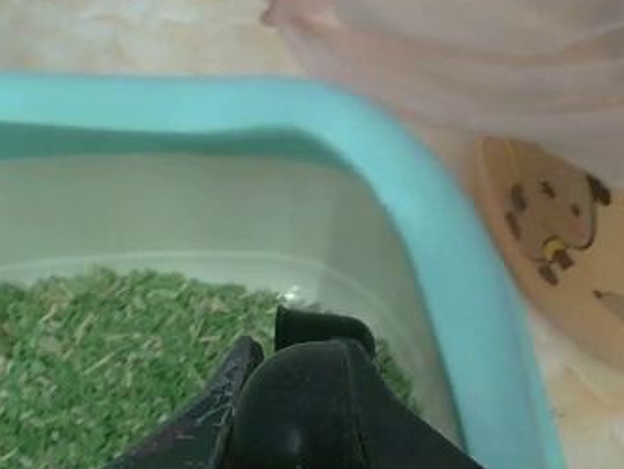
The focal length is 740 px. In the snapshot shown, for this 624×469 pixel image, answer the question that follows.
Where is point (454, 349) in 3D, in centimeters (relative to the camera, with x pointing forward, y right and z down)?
(14.7, 2.9, 2.3)

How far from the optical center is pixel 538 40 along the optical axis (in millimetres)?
150

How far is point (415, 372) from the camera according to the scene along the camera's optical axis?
285 mm

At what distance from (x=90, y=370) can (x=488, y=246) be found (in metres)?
0.19

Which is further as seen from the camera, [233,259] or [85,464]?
[233,259]

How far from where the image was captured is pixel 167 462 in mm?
84

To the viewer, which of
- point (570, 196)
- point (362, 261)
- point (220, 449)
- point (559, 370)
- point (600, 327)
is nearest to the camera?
point (220, 449)

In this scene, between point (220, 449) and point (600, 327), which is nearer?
point (220, 449)

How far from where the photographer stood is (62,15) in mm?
361

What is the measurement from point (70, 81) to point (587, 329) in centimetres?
20.3

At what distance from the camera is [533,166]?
24.0cm

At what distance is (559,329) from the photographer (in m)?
0.31

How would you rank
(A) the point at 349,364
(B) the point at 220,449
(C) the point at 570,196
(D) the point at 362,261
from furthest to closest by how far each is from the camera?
1. (D) the point at 362,261
2. (C) the point at 570,196
3. (A) the point at 349,364
4. (B) the point at 220,449

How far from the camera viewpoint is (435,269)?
14.4 cm

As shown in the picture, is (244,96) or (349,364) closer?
(349,364)

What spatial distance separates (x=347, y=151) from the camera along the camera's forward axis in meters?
0.14

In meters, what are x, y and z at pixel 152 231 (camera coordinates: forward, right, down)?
(0.288, -0.062, -0.001)

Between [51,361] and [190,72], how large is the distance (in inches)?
5.86

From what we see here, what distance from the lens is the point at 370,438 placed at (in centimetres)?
9.3

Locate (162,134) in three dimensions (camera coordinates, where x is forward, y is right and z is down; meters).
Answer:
(0.167, -0.034, -0.023)

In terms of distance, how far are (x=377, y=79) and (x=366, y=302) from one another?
4.71 inches

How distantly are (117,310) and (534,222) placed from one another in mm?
166

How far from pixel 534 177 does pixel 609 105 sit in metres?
0.09
